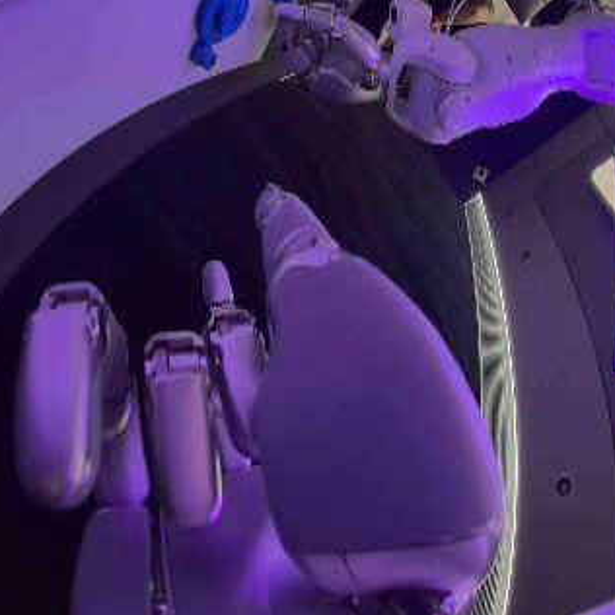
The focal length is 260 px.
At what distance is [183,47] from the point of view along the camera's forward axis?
17.4 centimetres

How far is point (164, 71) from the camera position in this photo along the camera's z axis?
0.575ft

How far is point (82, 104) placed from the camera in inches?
4.63

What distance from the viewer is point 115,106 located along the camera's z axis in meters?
0.15

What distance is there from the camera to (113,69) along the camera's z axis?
4.87 inches

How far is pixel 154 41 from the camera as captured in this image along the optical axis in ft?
0.46

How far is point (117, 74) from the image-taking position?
0.13 metres

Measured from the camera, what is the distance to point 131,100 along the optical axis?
6.42 inches

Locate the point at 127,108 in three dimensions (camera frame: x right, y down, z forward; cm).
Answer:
(-15.1, -13.7, 16.5)

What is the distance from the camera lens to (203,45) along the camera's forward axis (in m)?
0.18
